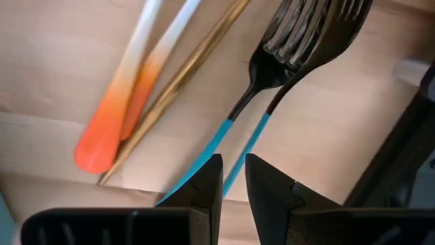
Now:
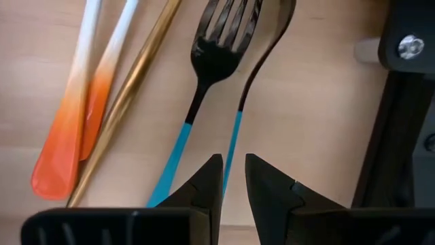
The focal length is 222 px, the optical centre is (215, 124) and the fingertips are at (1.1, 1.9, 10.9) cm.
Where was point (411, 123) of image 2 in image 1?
[425, 144]
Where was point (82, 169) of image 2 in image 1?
[121, 148]
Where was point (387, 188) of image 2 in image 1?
[386, 190]
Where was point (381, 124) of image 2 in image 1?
[396, 136]
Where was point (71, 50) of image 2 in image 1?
[123, 35]
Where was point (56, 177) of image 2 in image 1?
[96, 155]
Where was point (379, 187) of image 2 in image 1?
[379, 187]
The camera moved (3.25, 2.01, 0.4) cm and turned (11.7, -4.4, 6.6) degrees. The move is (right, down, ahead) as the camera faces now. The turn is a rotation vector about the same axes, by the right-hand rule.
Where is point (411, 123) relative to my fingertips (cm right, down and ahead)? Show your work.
Same point in image 1: (425, 144)
Lens distortion: small
With the camera's turn undone = (425, 144) rotated by (-11.7, 4.4, -6.6) degrees = (471, 166)
Shift in x = 471 - 411 = 60 px
Pixels from centre = 471 - 215 = 256 px
Depth = (focal length * move right - pixels from centre * move ahead) / shift = (222 * 3.25 - 256 * 0.4) / 60 = (721.5 - 102.4) / 60 = 619.1 / 60 = 10.3 cm
Right of the camera = (x - centre x) * depth / focal length = (411 - 215) * 10.3 / 222 = 9.1 cm
Down from the camera = (y - centre y) * depth / focal length = (123 - 124) * 10.3 / 222 = 0.0 cm
From the fingertips = (right, down, depth) - fingertips = (9.1, 0.0, 10.3) - (1.1, 1.9, 10.9) = (8.0, -1.9, -0.6) cm
Would closing now pinch that exact spot? no
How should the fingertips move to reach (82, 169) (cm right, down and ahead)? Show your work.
Same point in image 1: (121, 148)
Lens distortion: small
With the camera's turn undone = (121, 148) rotated by (-11.7, 4.4, -6.6) degrees = (143, 204)
Shift in x = 143 - 82 = 61 px
Pixels from centre = 143 - 215 = -72 px
Depth = (focal length * move right - pixels from centre * move ahead) / shift = (222 * 3.25 - (-72) * 0.4) / 61 = (721.5 - (-28.8)) / 61 = 750.3 / 61 = 12.3 cm
Right of the camera = (x - centre x) * depth / focal length = (82 - 215) * 12.3 / 222 = -7.4 cm
Down from the camera = (y - centre y) * depth / focal length = (169 - 124) * 12.3 / 222 = 2.5 cm
From the fingertips = (right, down, depth) - fingertips = (-7.4, 2.5, 12.3) - (1.1, 1.9, 10.9) = (-8.5, 0.6, 1.4) cm
Would closing now pinch that exact spot? no
